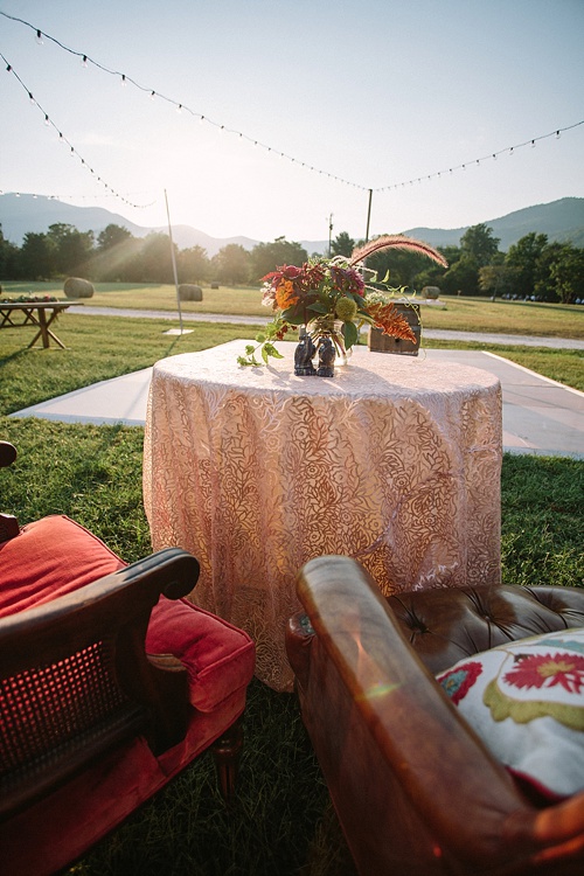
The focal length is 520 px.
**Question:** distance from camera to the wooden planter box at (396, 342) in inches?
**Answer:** 73.2 inches

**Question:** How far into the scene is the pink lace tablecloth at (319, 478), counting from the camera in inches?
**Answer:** 44.0 inches

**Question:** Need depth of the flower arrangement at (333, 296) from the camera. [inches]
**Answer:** 50.6 inches

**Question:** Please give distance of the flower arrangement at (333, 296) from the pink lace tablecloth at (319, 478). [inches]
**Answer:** 18.5 inches

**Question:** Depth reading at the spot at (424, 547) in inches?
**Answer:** 46.2 inches

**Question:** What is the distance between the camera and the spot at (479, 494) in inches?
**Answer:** 47.7 inches

